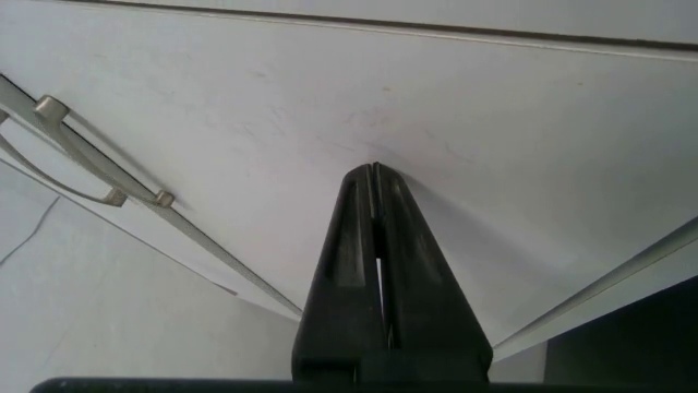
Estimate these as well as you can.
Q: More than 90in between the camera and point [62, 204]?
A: no
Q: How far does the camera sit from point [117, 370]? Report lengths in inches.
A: roughly 30.8in
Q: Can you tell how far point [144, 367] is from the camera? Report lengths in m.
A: roughly 0.777m
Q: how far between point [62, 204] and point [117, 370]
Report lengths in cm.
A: roughly 60.0cm
